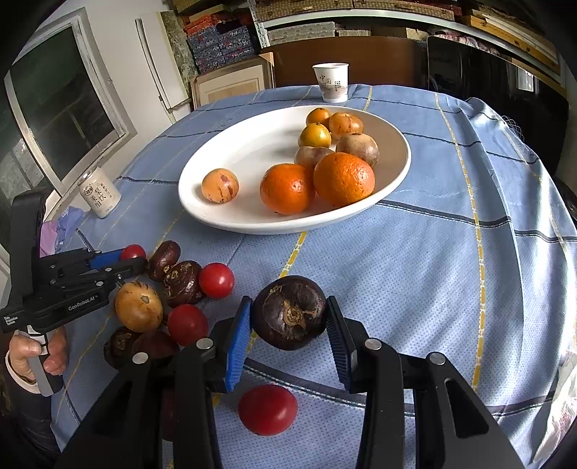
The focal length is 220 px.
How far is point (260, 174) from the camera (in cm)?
24.8
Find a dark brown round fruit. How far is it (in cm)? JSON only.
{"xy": [167, 254], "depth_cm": 17.3}
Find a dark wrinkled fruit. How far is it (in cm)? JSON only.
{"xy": [289, 316], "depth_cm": 10.5}
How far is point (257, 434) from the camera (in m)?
0.09
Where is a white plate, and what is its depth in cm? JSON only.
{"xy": [263, 140], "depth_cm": 29.7}
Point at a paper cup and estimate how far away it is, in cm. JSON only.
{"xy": [331, 77], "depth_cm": 33.6}
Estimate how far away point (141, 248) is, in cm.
20.5
